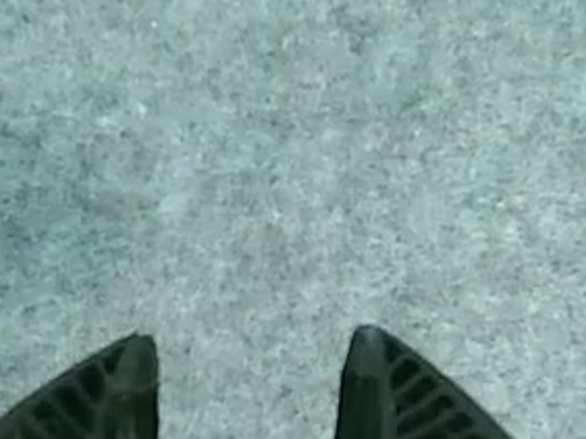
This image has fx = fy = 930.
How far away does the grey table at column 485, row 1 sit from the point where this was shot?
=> 8 inches
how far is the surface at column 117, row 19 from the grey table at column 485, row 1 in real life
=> 3 inches
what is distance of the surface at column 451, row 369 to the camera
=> 8 inches
